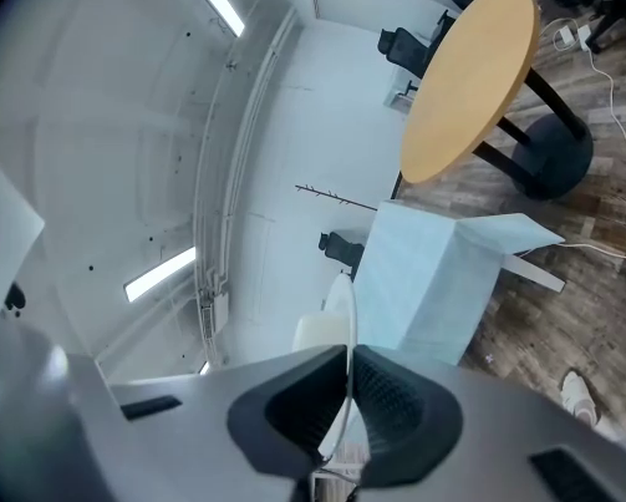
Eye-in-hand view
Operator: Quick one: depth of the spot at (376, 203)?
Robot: 307.6 centimeters
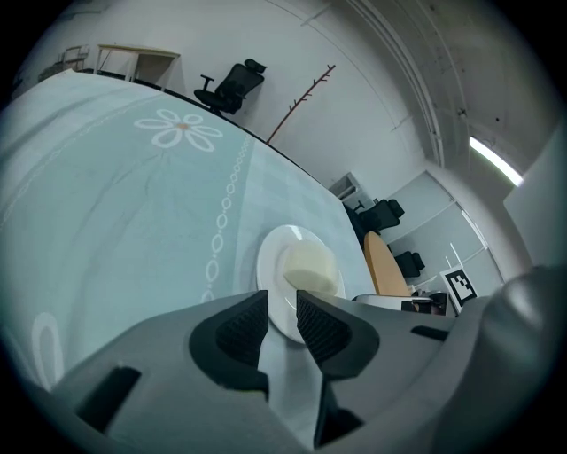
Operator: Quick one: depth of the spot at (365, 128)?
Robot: 186.0 centimeters
